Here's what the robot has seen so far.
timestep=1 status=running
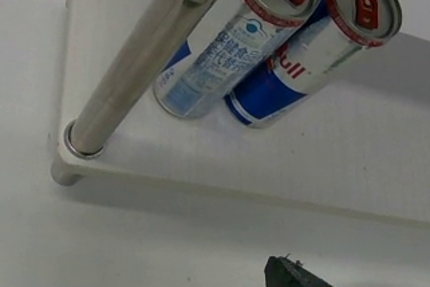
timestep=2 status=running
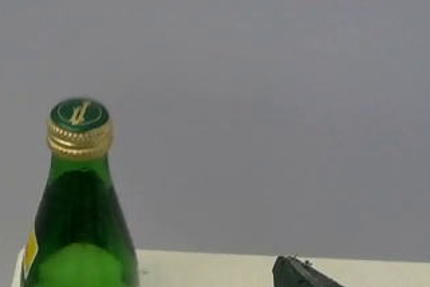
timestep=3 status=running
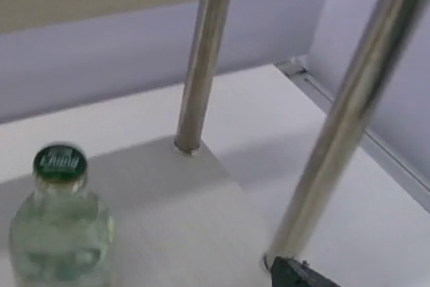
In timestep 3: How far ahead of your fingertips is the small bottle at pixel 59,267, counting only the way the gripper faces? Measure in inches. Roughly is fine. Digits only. 3
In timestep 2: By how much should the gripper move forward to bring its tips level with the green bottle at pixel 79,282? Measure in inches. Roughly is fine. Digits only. 2
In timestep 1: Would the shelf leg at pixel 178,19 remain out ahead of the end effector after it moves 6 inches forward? no
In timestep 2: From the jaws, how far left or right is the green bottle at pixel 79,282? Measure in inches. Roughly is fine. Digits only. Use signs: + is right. -1
